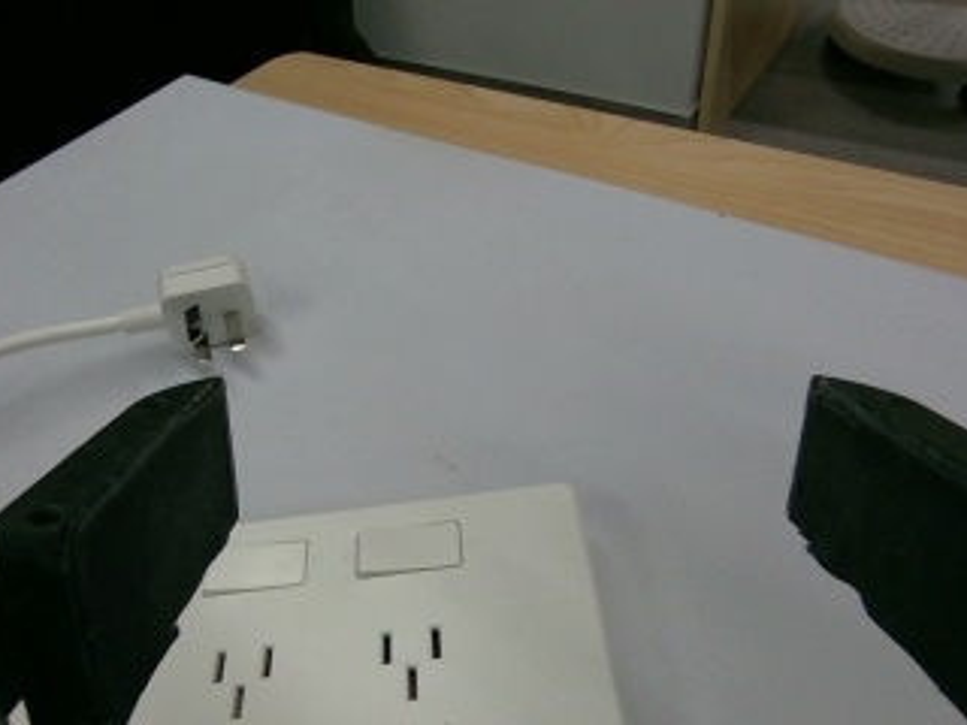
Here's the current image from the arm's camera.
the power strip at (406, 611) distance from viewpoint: 17.1 centimetres
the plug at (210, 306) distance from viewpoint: 26.4 centimetres
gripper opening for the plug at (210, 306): 3.4 centimetres
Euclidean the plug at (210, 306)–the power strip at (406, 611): 15.5 centimetres
